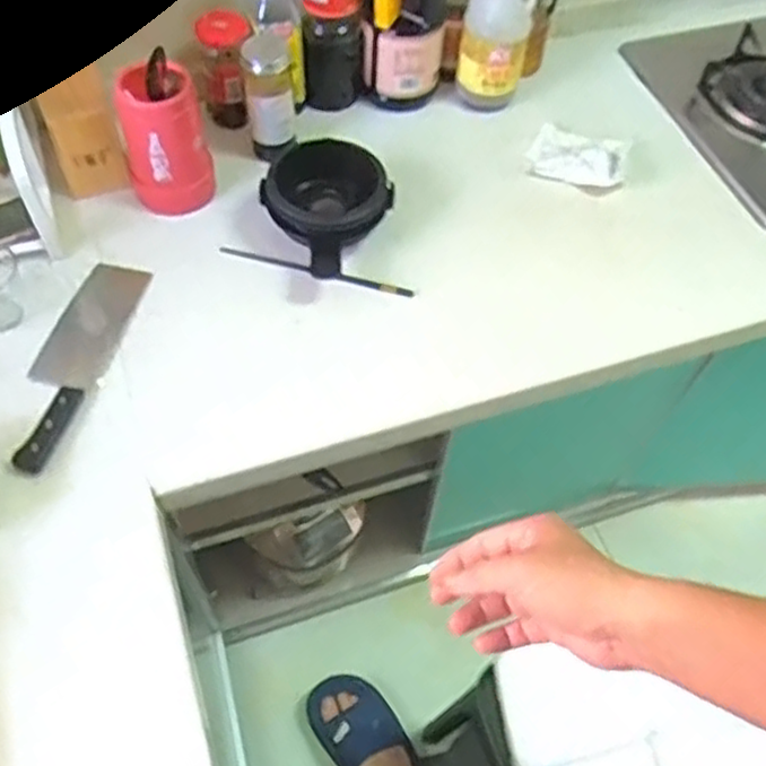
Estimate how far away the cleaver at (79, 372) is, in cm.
82.8
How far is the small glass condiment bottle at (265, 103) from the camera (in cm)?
96.3
